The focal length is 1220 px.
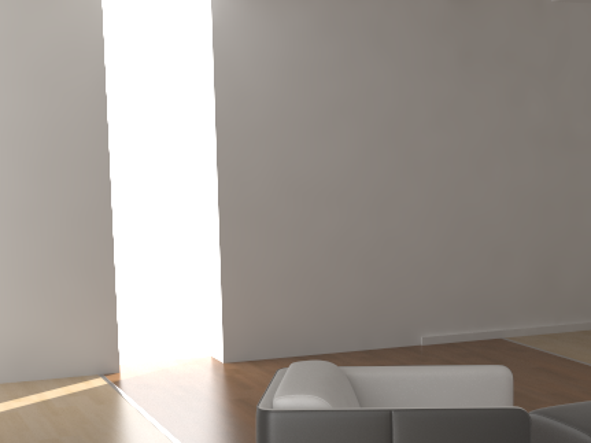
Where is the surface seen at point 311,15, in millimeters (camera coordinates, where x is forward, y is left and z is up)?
(8455, -123, 1392)

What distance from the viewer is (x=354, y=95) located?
8.59 metres

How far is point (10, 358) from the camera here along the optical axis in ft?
26.0

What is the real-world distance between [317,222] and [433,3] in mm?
1780

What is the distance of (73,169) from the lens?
7.99 m

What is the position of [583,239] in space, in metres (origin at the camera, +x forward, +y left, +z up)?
(9.31, -2.24, -0.13)

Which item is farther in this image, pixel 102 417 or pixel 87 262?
pixel 87 262

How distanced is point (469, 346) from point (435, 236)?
843mm

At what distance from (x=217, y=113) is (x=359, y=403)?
395 centimetres

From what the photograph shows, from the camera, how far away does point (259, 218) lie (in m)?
8.42

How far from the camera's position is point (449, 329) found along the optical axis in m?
8.96

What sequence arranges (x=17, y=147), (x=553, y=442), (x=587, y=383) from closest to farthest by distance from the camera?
(x=553, y=442), (x=587, y=383), (x=17, y=147)

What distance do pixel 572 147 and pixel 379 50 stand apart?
175 cm

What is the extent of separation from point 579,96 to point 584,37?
1.45 ft

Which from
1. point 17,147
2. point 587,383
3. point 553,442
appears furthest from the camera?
point 17,147

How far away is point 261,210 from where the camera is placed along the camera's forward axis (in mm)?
8419

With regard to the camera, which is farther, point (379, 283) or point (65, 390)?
point (379, 283)

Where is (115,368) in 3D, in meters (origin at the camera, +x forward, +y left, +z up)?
(8.15, 1.17, -0.97)

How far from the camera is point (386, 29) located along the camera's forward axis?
8646 millimetres

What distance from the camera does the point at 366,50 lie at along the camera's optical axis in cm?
861

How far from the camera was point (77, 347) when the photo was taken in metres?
8.06

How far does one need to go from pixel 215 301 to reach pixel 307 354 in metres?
0.75

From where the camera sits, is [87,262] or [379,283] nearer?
[87,262]
